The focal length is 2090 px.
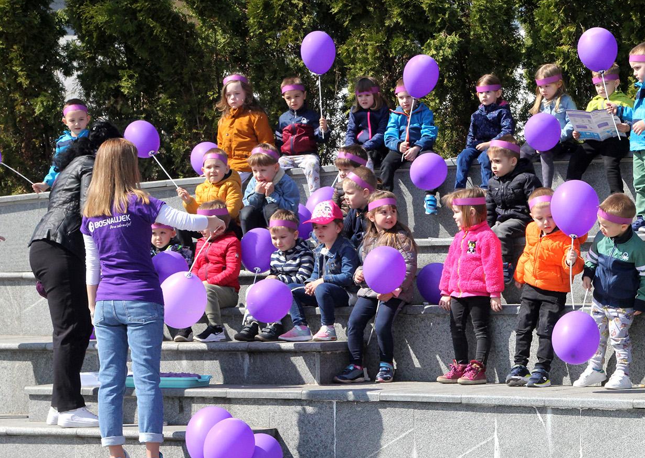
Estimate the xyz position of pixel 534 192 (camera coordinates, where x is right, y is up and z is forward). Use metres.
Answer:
(1.31, 0.22, 12.89)

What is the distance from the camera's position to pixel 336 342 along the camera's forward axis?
1318 centimetres

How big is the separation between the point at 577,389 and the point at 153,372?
96.4 inches

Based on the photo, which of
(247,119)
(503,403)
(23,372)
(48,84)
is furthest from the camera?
(48,84)

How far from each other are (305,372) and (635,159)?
3.38 m

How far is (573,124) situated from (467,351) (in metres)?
2.89

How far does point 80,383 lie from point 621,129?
4826mm

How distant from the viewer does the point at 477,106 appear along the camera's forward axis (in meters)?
19.8

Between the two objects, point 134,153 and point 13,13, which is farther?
point 13,13

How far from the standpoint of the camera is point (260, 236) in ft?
47.3

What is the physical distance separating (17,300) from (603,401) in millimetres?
6892

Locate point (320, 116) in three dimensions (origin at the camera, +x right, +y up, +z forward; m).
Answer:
(-0.02, 1.05, 19.45)

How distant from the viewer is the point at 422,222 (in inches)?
668

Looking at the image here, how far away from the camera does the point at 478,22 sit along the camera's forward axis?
1938cm

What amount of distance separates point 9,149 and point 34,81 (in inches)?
29.6

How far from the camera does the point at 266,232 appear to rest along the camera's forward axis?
14.5 m

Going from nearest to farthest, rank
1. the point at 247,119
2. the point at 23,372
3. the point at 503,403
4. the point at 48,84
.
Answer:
the point at 503,403
the point at 23,372
the point at 247,119
the point at 48,84

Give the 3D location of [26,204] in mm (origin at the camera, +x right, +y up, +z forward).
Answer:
(-2672, 223, 18876)

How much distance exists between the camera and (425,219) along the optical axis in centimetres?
1691

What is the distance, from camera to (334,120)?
2126 cm

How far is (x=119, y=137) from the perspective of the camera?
11.4 m

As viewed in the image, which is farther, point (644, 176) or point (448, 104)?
point (448, 104)

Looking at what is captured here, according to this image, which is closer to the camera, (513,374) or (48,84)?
(513,374)
